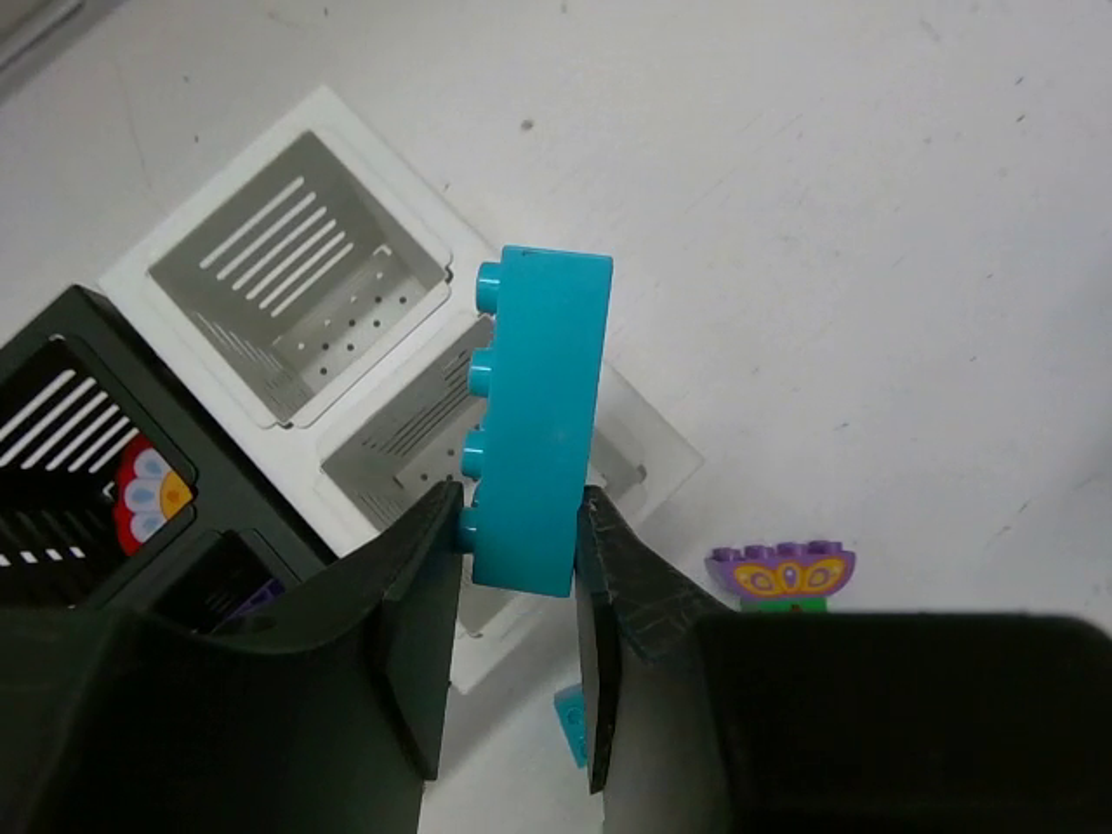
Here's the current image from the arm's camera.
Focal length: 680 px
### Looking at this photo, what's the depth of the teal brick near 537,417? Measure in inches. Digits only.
5.1

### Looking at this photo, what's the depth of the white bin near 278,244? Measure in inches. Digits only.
10.9

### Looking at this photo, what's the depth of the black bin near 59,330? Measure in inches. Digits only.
9.1

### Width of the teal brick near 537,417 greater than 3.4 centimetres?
No.

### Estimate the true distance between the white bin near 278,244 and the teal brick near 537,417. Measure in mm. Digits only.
196

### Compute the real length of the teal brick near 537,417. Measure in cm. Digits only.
6.5

